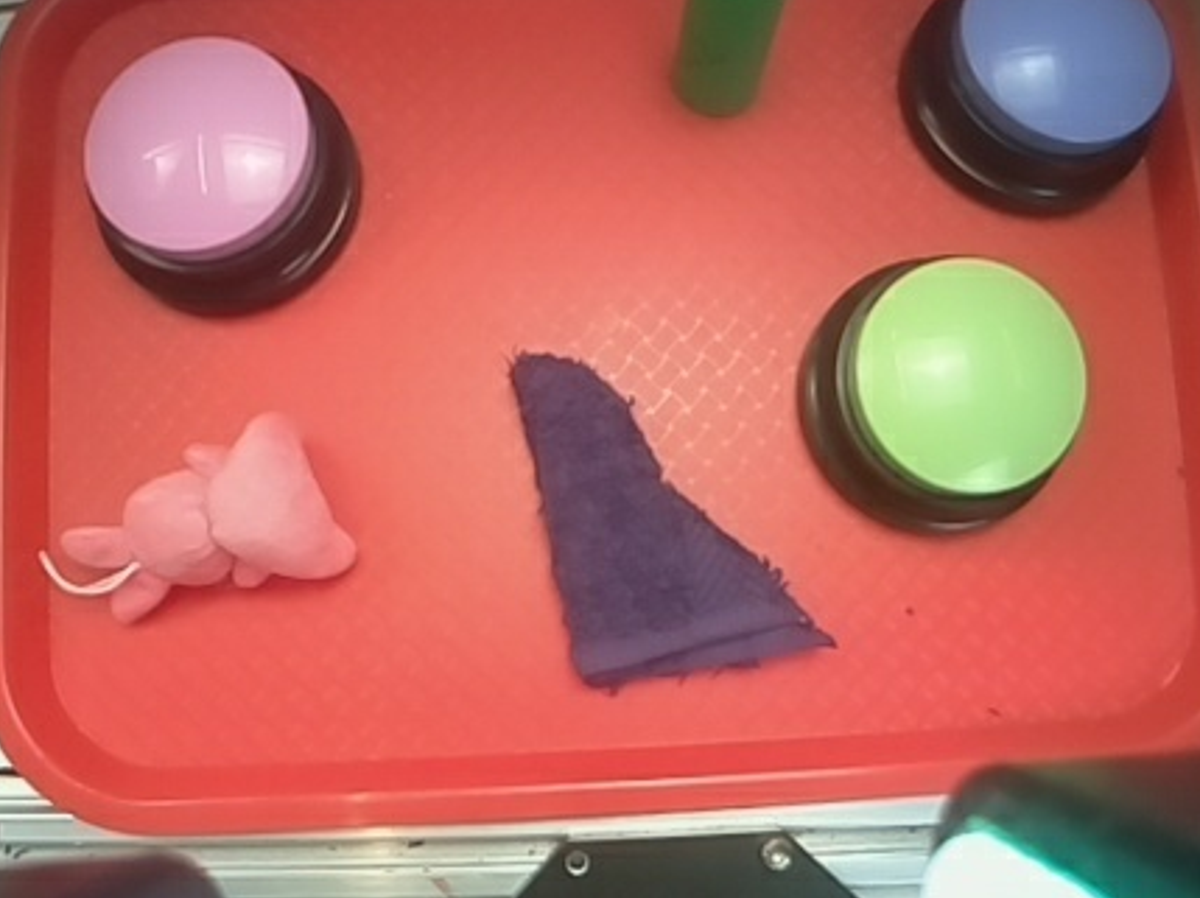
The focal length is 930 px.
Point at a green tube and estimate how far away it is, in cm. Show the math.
Position in the image: (731, 12)
Edge pixels: (685, 4), (779, 16)
Apparent size = √((779 - 685)² + (16 - 4)²) = 95 px
Actual size ≈ 2.7 cm
Distance = focal length × actual size / apparent size = 930 × 2.7 / 95 = 26.4 cm
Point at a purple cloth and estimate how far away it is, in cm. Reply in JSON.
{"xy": [636, 530], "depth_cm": 28.3}
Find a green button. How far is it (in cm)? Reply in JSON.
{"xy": [963, 381], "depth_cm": 26.5}
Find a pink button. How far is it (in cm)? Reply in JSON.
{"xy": [202, 155], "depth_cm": 26.6}
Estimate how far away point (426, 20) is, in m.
0.305
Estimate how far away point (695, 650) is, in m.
0.286
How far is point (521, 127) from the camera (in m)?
0.302
